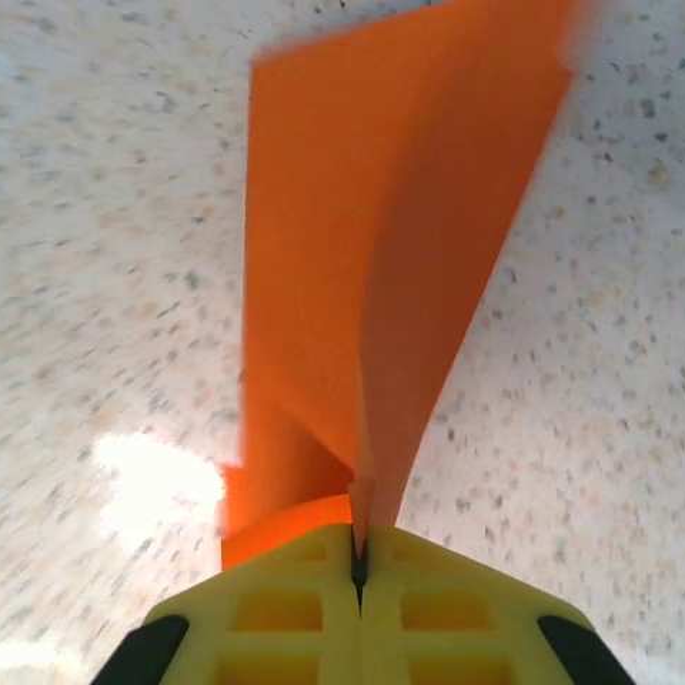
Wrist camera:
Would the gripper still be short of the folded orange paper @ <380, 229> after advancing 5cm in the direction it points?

Yep.

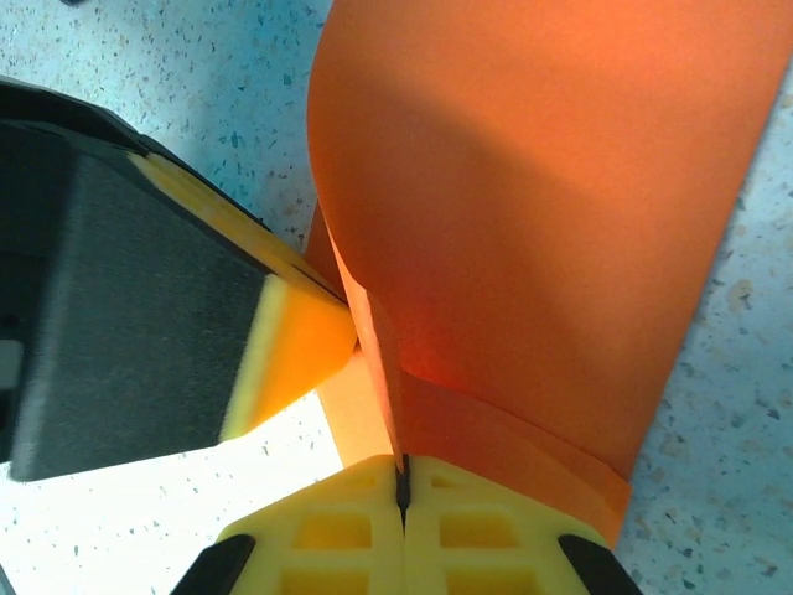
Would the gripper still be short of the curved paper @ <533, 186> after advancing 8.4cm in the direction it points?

Nope.

